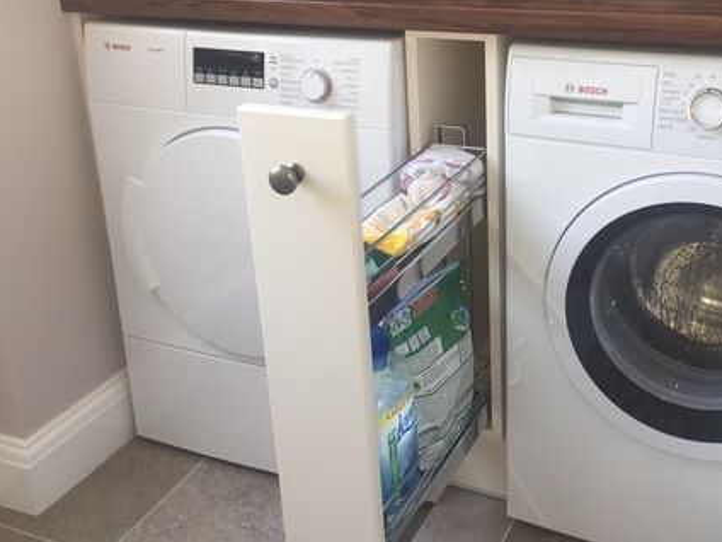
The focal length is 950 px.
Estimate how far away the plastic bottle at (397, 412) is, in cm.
137.8
